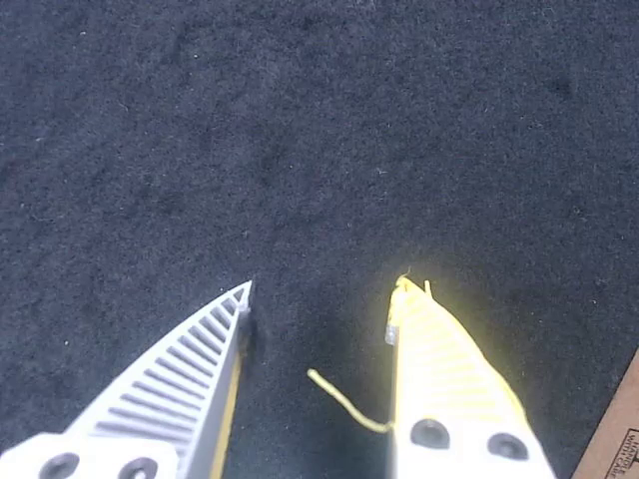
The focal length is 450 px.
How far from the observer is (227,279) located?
171mm

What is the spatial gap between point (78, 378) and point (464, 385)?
12.9 cm

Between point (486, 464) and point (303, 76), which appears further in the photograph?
point (303, 76)

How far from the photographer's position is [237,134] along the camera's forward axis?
0.601 feet

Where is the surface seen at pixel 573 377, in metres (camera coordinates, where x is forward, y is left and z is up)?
(0.182, -0.106, -0.057)

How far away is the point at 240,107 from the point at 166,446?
141 millimetres

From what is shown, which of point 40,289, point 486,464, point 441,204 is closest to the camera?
point 486,464

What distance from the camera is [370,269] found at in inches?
7.05

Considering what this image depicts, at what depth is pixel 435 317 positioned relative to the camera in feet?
0.373

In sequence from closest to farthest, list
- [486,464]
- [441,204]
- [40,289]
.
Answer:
1. [486,464]
2. [40,289]
3. [441,204]

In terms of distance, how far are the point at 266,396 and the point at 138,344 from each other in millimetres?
49

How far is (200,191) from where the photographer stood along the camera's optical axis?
17.6 centimetres

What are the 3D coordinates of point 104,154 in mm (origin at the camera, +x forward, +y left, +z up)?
(174, 77, 31)

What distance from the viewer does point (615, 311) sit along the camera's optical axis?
7.48 inches

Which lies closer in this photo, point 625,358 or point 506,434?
point 506,434

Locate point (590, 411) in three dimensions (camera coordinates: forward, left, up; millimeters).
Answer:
(180, -112, -70)

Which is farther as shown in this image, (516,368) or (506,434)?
(516,368)

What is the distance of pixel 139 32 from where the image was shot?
18.7 cm

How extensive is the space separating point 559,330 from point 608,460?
0.049 m

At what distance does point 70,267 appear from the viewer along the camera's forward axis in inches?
6.44

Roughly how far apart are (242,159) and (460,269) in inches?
3.88

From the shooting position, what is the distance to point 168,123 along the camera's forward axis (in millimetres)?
180

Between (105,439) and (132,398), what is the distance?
0.015 m
